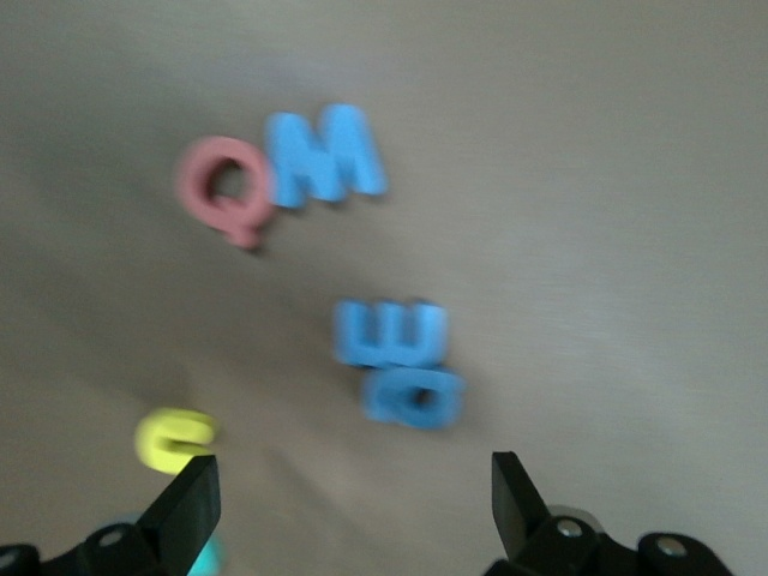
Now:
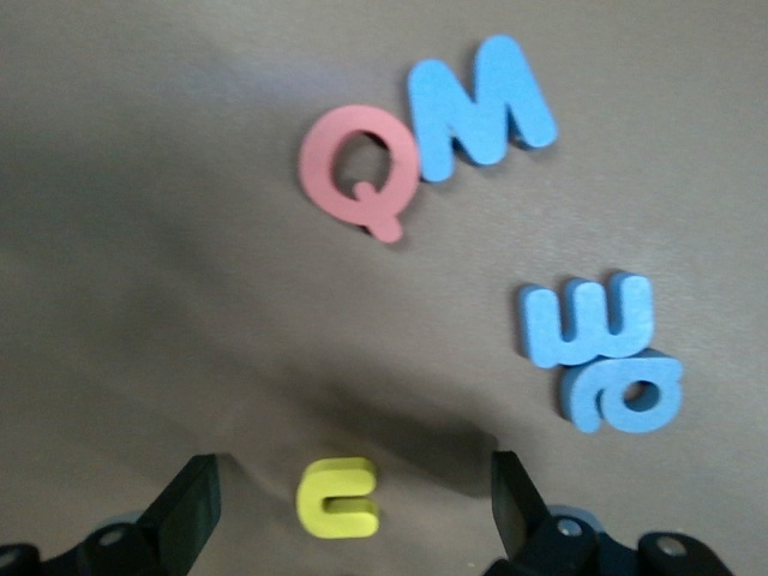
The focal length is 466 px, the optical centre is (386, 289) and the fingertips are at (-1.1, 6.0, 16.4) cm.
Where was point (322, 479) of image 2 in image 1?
[170, 425]
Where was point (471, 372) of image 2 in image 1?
[296, 359]
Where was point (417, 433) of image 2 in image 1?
[251, 402]
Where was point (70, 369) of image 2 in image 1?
out of view
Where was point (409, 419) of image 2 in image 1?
[247, 389]
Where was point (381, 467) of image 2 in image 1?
[221, 424]
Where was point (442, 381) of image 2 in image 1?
[273, 362]
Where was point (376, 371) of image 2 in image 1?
[224, 346]
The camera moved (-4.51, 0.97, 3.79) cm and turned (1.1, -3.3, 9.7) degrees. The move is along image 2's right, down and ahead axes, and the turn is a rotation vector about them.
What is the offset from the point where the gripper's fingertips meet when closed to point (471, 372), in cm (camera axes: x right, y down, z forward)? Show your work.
Match in image 1: (296, 359)
Lens distortion: small
With the camera's turn undone = (296, 359) rotated by (-1.1, 3.3, -9.7) degrees = (337, 379)
Parallax in x = 337 - 471 = -134 px
Pixels from centre = 337 - 386 = -49 px
Depth = (focal length · move right - pixels from centre · move ahead) / parallax = (466 · (-4.51) - (-49) · 3.79) / (-134) = (-2101.66 - (-185.71)) / (-134) = -1915.95 / (-134) = 14.3 cm
Right of the camera = (x - centre x) · depth / focal length = (471 - 386) · 14.3 / 466 = 2.6 cm
Down from the camera = (y - centre y) · depth / focal length = (372 - 289) · 14.3 / 466 = 2.5 cm
Offset = (right, down, depth) - fingertips = (2.6, 2.5, 14.3) - (-1.1, 6.0, 16.4) = (3.7, -3.5, -2.1) cm
Would closing now pinch that exact spot? no
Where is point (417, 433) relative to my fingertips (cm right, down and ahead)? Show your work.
Match in image 1: (251, 402)
Lens distortion: small
With the camera's turn undone = (251, 402) rotated by (-1.1, 3.3, -9.7) degrees = (300, 429)
Parallax in x = 300 - 417 = -117 px
Pixels from centre = 300 - 386 = -86 px
Depth = (focal length · move right - pixels from centre · move ahead) / parallax = (466 · (-4.51) - (-86) · 3.79) / (-117) = (-2101.66 - (-325.94)) / (-117) = -1775.72 / (-117) = 15.2 cm
Right of the camera = (x - centre x) · depth / focal length = (417 - 386) · 15.2 / 466 = 1.0 cm
Down from the camera = (y - centre y) · depth / focal length = (433 - 289) · 15.2 / 466 = 4.7 cm
Offset = (right, down, depth) - fingertips = (1.0, 4.7, 15.2) - (-1.1, 6.0, 16.4) = (2.1, -1.3, -1.2) cm
Would closing now pinch that exact spot? maybe
